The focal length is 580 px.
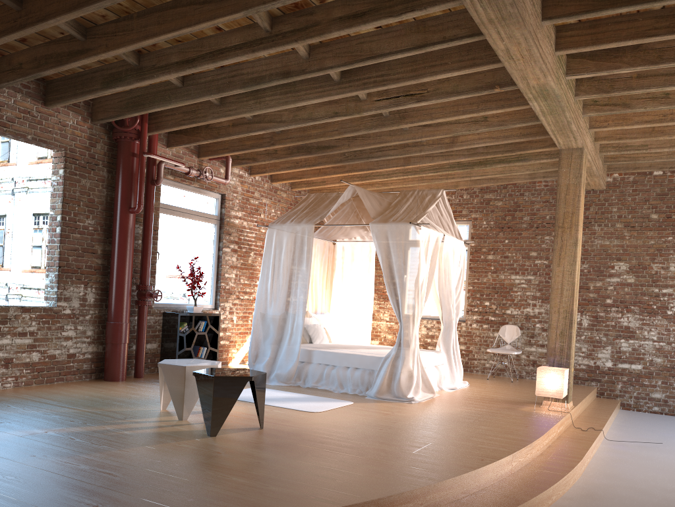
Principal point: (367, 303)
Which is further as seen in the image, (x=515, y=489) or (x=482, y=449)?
(x=482, y=449)

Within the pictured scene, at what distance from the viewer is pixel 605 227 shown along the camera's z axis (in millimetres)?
9227

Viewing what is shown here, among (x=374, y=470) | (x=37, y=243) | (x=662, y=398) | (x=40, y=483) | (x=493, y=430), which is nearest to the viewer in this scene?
(x=40, y=483)

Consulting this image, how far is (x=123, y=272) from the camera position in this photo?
7.10m

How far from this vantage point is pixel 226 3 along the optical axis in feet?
14.6

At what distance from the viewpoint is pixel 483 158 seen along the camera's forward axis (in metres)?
8.91

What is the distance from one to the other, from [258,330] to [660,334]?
6006 millimetres

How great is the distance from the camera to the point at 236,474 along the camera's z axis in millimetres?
3708

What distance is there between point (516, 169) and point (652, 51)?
4066mm

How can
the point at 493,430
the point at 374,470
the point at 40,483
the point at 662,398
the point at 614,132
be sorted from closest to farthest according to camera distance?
the point at 40,483
the point at 374,470
the point at 493,430
the point at 614,132
the point at 662,398

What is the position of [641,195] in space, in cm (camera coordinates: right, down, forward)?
(425, -168, 900)

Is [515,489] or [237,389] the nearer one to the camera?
[515,489]

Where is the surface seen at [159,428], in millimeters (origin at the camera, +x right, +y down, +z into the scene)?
(-1723, 1034, 4846)

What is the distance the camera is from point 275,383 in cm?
749

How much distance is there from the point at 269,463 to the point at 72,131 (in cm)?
494

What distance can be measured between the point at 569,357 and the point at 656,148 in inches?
127

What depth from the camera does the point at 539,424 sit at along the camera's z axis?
19.4 feet

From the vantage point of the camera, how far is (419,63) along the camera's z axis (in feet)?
18.4

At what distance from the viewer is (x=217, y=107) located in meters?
6.79

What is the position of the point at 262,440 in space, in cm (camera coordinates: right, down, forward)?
(-83, 109, 462)

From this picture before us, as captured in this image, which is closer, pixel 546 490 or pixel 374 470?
pixel 374 470

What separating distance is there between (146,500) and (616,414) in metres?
7.10

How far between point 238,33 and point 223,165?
3971mm
